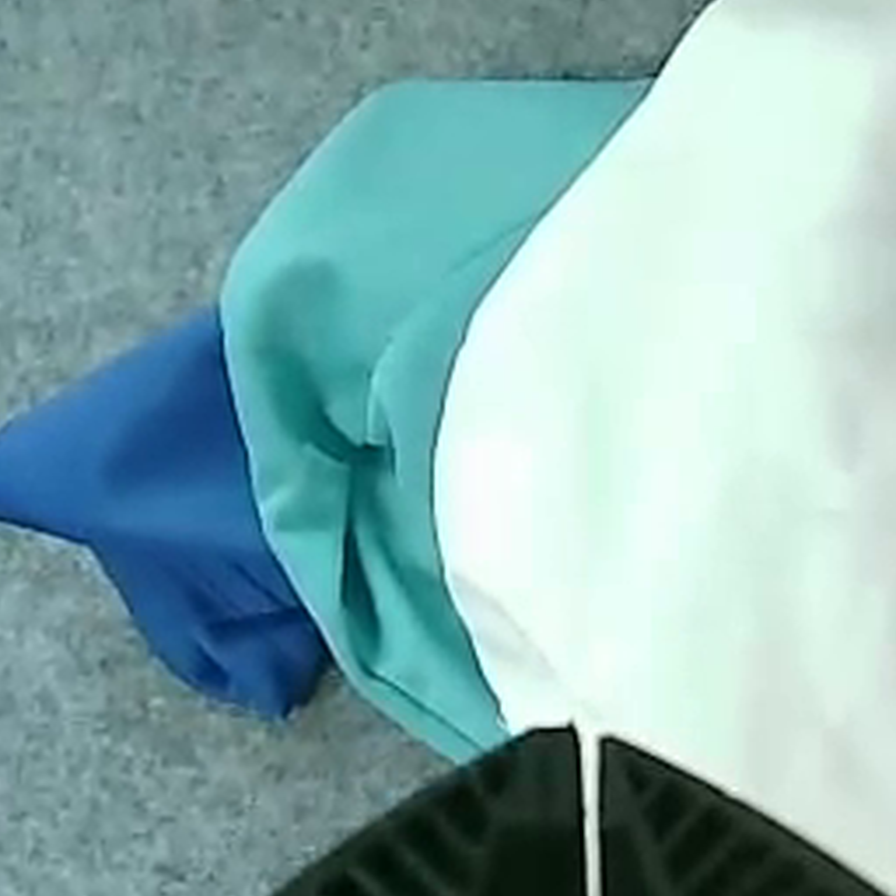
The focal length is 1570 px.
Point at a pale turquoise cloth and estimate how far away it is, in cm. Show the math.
Position in the image: (355, 285)
Opposite edges: (332, 645), (457, 81)
Apparent size = √((457 - 332)² + (645 - 81)²) = 578 px
Actual size ≈ 11.1 cm
Distance = focal length · actual size / apparent size = 1570 · 11.1 / 578 = 30.2 cm
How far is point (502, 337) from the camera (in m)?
0.26
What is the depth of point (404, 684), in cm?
29.3
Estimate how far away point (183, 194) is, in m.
0.36
